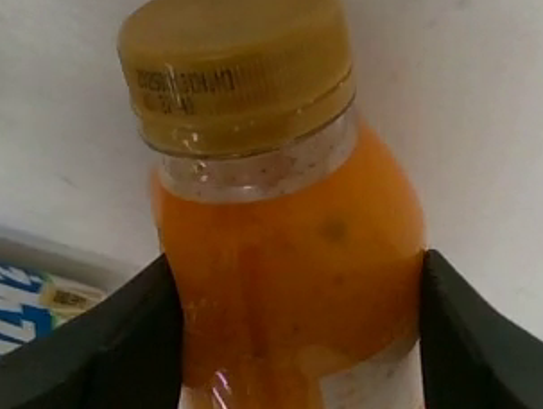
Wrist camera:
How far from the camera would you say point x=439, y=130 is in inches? approximately 7.1 inches
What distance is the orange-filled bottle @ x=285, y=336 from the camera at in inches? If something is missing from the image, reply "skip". approximately 4.8 inches
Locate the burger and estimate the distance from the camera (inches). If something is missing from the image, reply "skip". skip
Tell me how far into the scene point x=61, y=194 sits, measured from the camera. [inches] approximately 8.1 inches
